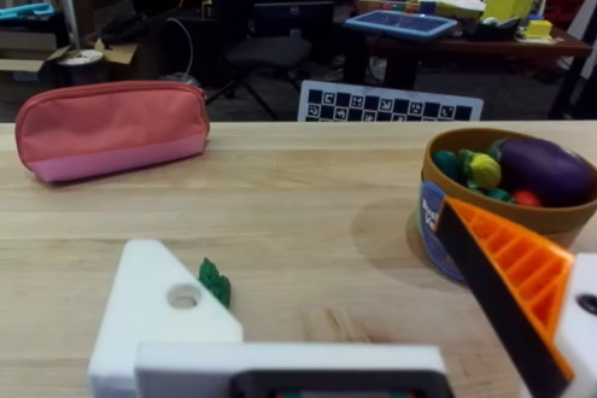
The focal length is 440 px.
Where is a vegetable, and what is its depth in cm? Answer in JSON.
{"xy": [545, 170], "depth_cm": 38.0}
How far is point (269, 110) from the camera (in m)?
2.540
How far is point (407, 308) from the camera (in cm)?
36.9
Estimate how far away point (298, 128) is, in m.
0.652
